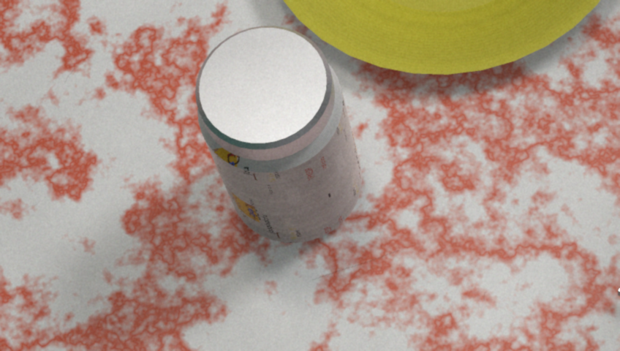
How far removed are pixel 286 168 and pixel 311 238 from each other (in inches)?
3.12

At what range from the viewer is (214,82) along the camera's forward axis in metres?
0.72

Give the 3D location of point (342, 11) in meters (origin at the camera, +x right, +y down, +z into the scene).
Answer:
(0.016, -0.080, 0.836)

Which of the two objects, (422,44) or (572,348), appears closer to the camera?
(572,348)

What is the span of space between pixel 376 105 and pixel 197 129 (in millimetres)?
88

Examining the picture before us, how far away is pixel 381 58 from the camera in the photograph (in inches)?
32.22

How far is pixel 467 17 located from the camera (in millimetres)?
832

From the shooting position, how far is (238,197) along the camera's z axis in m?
0.77

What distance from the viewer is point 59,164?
2.742 feet

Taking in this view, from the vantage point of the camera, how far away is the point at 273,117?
71.0 cm

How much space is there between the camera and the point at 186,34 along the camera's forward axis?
85.6 centimetres

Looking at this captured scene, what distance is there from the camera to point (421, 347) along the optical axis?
775 mm

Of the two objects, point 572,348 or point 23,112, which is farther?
point 23,112

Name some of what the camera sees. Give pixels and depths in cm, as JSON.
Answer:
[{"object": "jar", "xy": [279, 133], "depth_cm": 70.7}]

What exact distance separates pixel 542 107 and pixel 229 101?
17.4cm

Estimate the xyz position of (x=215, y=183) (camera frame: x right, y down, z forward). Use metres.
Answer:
(-0.045, 0.004, 0.821)

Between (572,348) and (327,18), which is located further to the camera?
(327,18)

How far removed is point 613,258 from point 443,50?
12.8cm
